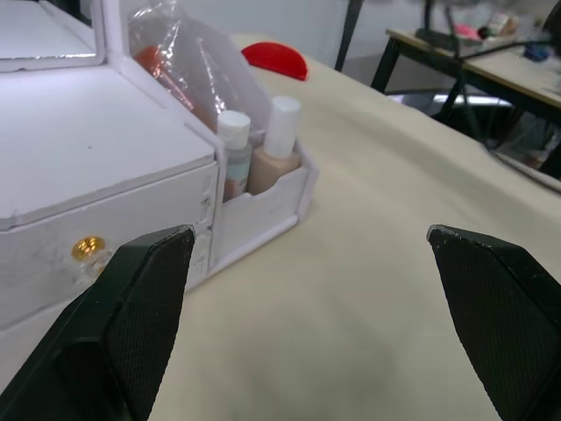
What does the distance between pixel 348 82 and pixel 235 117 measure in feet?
1.716

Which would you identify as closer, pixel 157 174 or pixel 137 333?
pixel 137 333

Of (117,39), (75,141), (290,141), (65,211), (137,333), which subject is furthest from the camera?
(290,141)

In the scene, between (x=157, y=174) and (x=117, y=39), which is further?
(x=117, y=39)

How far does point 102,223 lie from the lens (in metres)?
0.160

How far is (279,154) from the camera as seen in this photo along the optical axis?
0.282 m

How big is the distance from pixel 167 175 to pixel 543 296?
0.157m

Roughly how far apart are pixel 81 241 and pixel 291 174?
167 millimetres

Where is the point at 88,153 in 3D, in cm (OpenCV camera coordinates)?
(-9.4, -2.6, 17.1)

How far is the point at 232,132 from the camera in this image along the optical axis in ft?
0.782

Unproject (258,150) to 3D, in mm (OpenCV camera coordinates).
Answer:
(-17, -45, 281)

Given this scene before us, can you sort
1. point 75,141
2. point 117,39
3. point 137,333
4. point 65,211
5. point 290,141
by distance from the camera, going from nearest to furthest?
point 137,333
point 65,211
point 75,141
point 117,39
point 290,141

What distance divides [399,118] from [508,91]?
2.407ft

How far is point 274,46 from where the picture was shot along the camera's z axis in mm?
641

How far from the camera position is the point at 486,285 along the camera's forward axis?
2.96 inches

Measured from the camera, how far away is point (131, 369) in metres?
0.062

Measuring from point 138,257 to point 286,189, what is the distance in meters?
0.218

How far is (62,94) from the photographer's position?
0.688ft

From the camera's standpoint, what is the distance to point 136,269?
68mm

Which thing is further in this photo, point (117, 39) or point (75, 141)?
point (117, 39)

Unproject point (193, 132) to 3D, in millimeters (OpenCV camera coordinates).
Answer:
(-51, -44, 204)

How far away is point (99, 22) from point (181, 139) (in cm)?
11.1

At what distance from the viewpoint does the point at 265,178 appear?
0.286 meters
